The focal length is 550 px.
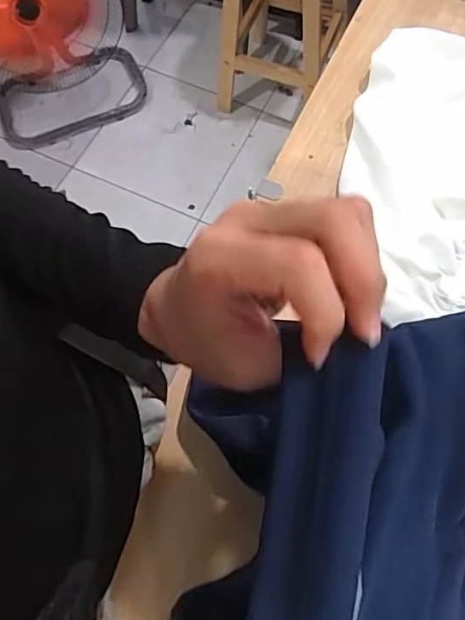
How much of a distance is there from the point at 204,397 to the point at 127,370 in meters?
0.071

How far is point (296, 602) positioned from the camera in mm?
218

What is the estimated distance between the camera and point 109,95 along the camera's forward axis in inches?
68.79

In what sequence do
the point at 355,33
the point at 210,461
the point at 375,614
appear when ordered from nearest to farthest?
the point at 375,614, the point at 210,461, the point at 355,33

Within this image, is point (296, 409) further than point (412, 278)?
No

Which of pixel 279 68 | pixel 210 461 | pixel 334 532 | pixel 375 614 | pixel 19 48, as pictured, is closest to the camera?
pixel 334 532

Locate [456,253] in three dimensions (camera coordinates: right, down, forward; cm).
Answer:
(22.8, -5.8, 53.1)

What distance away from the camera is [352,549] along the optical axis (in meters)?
0.222

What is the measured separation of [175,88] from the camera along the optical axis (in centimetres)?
166.9

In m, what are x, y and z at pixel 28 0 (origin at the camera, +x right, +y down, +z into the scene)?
(-0.495, -0.760, 1.279)

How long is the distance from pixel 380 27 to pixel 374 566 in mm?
626

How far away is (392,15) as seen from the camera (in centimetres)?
65.8

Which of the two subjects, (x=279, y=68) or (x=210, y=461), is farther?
(x=279, y=68)

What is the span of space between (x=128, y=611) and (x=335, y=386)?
0.333 m

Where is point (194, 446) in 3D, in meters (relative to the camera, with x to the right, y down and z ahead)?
(-0.030, 0.114, 0.510)

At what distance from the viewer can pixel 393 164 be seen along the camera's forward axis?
21.53 inches

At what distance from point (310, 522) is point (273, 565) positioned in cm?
2.0

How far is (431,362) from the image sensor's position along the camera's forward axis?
0.431m

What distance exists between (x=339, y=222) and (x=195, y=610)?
251mm

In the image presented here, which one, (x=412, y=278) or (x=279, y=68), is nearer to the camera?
(x=412, y=278)

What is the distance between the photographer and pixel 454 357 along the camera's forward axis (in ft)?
1.445

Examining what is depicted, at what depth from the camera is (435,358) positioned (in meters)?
0.435

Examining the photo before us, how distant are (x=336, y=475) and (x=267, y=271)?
8.7cm
